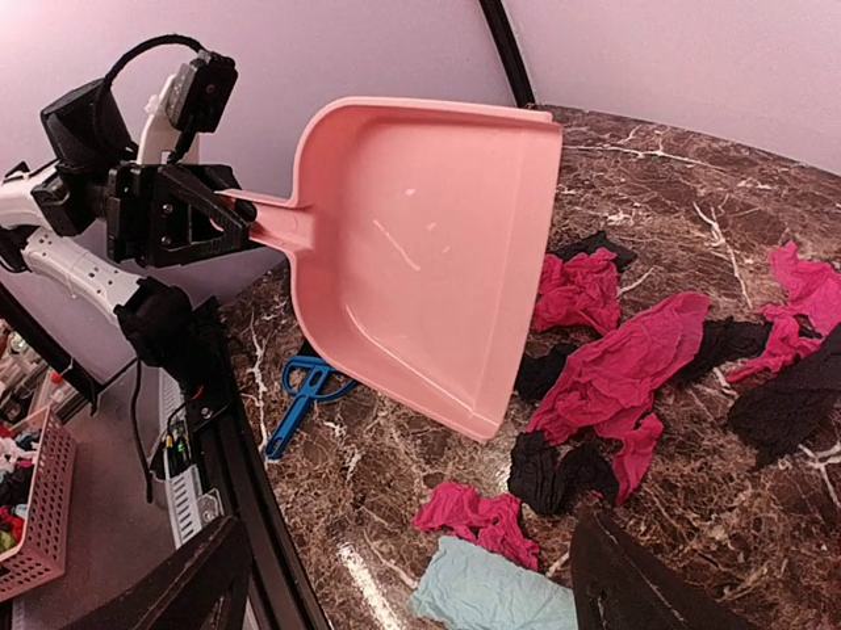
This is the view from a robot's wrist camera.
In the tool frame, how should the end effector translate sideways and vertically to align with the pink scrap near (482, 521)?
right: 0.051 m, down: 0.165 m
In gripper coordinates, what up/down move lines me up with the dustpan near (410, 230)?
up: 0.034 m
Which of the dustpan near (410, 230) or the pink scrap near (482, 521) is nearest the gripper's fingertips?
dustpan
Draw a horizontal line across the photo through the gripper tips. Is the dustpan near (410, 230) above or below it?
above
